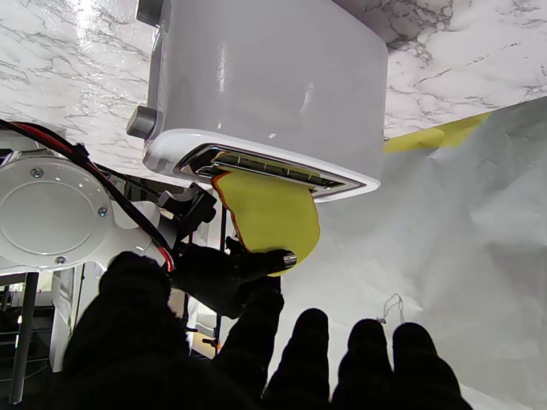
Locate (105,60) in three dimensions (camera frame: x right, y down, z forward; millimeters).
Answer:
(-218, -188, 423)

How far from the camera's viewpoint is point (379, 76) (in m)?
0.307

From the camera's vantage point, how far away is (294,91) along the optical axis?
24.6cm

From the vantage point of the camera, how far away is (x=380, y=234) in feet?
2.778

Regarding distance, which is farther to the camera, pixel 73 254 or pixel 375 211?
pixel 375 211

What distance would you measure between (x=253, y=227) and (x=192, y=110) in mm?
153

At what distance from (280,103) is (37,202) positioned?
17.7 centimetres

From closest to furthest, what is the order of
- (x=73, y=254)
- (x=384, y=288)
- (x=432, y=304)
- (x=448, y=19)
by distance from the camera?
(x=73, y=254), (x=448, y=19), (x=432, y=304), (x=384, y=288)

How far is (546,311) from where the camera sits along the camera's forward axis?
566mm

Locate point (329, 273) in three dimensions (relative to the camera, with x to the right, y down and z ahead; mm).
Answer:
(166, 202, 906)

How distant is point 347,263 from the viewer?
2.893 ft

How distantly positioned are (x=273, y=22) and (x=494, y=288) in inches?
28.57

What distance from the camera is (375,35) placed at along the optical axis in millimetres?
310

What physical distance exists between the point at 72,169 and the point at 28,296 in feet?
3.967

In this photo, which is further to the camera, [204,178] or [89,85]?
[89,85]

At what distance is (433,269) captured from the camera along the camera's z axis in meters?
0.775

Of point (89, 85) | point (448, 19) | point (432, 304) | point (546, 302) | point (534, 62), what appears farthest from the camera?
point (432, 304)

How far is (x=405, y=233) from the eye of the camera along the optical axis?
0.819 m

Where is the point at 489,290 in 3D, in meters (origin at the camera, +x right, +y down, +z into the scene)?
(0.488, 0.193, 0.666)

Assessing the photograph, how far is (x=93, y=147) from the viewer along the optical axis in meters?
0.756

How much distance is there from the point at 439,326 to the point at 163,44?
2.643ft

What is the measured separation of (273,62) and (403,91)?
0.273 meters

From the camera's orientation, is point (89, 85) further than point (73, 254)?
Yes
